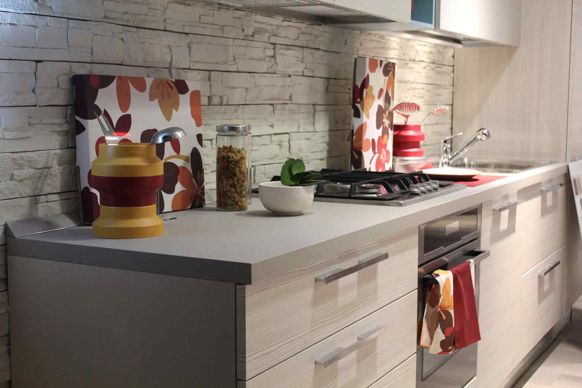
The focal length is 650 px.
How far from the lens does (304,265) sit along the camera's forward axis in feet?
4.69

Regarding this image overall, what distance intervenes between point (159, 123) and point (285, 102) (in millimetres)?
739

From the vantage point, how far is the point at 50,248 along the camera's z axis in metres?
1.46

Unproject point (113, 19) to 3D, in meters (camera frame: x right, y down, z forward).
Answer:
(-0.49, -0.48, 1.79)

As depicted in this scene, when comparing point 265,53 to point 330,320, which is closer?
point 330,320

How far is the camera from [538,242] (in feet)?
10.6

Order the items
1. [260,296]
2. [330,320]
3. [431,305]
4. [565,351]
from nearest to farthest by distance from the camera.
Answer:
[260,296]
[330,320]
[431,305]
[565,351]

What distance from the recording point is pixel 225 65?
2.21 meters

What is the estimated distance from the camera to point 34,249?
1488mm

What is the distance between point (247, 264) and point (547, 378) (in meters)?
2.47

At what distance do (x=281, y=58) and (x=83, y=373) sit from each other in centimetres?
145

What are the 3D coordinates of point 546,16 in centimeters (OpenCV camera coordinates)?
(145, -101, 371)

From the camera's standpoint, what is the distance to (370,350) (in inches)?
68.1

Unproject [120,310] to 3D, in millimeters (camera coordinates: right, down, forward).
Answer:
(-360, 247, 1378)

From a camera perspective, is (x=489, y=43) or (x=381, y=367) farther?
(x=489, y=43)

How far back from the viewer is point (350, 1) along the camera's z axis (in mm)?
2117

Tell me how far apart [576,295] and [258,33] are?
2670 mm

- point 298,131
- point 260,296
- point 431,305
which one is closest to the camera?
point 260,296

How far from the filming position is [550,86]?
3.70 m

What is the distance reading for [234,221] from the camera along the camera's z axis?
70.0 inches

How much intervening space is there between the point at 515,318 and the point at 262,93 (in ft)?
5.10

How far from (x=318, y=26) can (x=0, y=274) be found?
5.44 ft

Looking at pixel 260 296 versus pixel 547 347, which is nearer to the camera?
pixel 260 296
